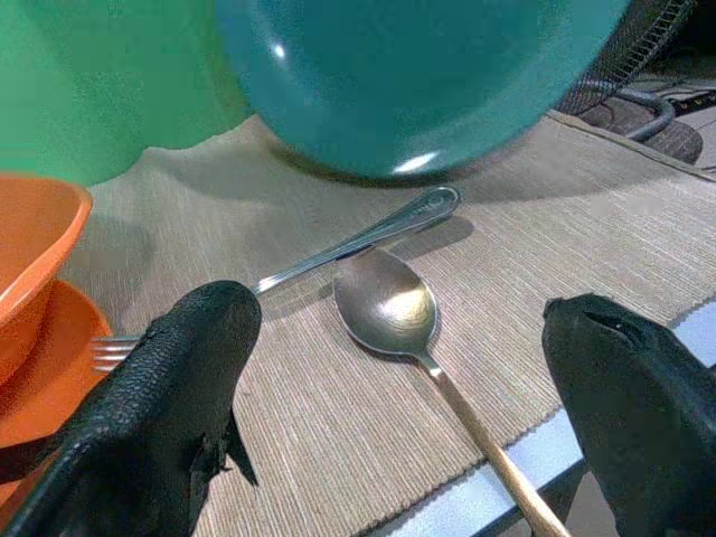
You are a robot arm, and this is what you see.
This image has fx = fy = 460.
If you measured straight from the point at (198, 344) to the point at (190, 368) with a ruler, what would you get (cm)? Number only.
0.5

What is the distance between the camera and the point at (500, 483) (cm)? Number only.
15.1

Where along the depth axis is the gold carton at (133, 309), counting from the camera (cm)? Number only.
Not in frame.

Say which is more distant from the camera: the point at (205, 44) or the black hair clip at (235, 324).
No black hair clip visible.

